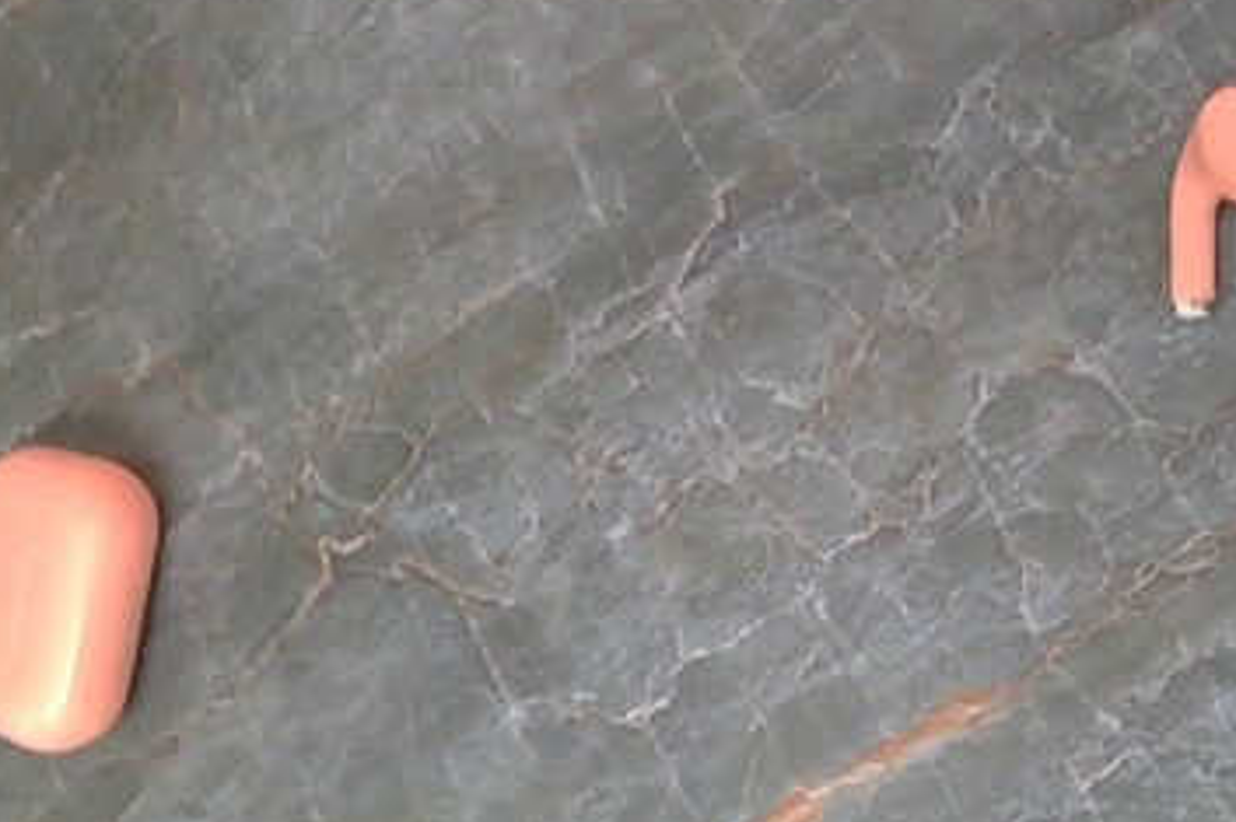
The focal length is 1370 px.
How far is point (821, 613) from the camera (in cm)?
22.4
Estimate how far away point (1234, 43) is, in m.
0.204
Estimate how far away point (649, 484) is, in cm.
23.9
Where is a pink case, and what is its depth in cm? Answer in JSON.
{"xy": [61, 536], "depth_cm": 27.5}
